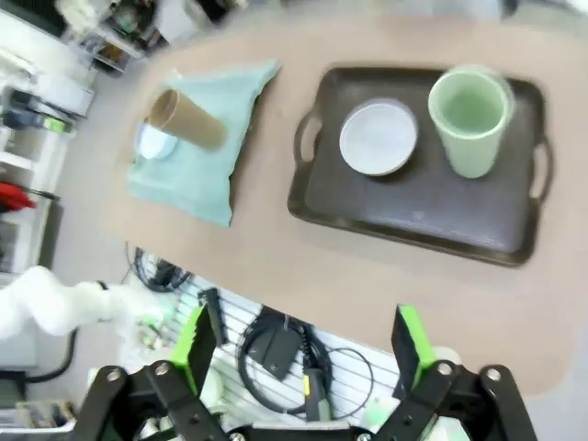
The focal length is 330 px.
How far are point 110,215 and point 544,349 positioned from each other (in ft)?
3.459

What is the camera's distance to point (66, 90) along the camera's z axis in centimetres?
296.3

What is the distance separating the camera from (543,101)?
14.91 inches

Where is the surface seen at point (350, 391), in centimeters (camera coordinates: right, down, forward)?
(10.6, 33.1, 61.0)

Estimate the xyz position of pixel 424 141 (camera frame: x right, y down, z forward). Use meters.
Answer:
(0.194, -0.132, 0.477)

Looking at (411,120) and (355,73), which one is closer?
(411,120)

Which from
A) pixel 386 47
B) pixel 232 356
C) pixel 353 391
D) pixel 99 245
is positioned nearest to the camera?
pixel 386 47

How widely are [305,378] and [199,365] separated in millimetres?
565

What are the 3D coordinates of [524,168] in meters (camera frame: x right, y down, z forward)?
(0.326, -0.085, 0.398)

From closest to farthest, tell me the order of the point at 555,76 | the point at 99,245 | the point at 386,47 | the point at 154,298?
the point at 555,76 → the point at 386,47 → the point at 154,298 → the point at 99,245

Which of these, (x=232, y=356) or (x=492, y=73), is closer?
(x=492, y=73)

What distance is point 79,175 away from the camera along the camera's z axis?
2927mm

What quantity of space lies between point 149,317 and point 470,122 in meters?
0.887

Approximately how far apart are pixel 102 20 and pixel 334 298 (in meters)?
3.032

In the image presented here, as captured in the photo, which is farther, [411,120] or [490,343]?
[411,120]

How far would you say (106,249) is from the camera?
237.4 centimetres

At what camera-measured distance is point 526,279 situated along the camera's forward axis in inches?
14.85

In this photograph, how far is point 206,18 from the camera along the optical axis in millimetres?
2283

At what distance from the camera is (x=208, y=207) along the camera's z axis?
0.659 meters

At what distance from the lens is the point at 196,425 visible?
0.237 ft

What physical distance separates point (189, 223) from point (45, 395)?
162.69 inches

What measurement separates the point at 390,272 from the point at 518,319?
0.665 feet

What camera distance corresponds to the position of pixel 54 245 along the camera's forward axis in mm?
3008
